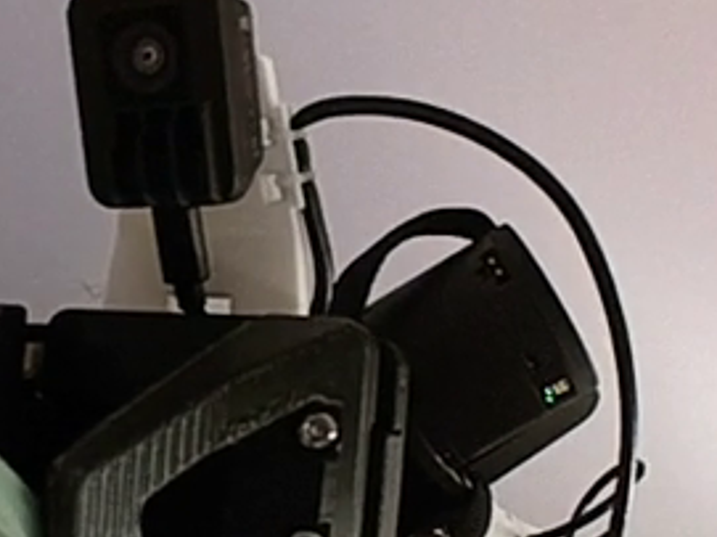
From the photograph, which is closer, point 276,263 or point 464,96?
point 276,263

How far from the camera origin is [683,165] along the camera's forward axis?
72.3cm

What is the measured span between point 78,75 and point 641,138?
61.9 cm

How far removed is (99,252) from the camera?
68.2 centimetres

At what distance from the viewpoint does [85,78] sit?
0.589 feet

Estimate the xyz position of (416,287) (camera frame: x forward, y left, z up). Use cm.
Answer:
(26.0, -1.7, -0.5)

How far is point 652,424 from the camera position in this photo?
2.384ft

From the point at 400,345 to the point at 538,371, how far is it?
3.9 cm

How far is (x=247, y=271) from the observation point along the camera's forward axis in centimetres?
20.0

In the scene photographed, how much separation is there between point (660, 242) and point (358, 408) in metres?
0.622

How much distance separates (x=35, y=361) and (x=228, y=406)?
7.5 centimetres

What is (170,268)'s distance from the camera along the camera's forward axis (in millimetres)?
195

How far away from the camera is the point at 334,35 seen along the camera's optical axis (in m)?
0.693

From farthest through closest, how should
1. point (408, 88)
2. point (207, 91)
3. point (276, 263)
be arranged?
point (408, 88)
point (276, 263)
point (207, 91)

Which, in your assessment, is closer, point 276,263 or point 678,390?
point 276,263

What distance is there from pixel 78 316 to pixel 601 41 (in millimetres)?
627

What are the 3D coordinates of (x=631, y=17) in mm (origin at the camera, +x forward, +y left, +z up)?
(716, -233, 211)

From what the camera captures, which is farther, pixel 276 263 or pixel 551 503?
pixel 551 503

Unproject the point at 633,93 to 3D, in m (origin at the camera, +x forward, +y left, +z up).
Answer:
(0.718, -0.231, 0.146)

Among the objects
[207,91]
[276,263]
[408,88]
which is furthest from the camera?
[408,88]

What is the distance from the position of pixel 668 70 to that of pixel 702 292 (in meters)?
0.187

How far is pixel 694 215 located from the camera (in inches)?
28.56

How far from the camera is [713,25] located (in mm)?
723
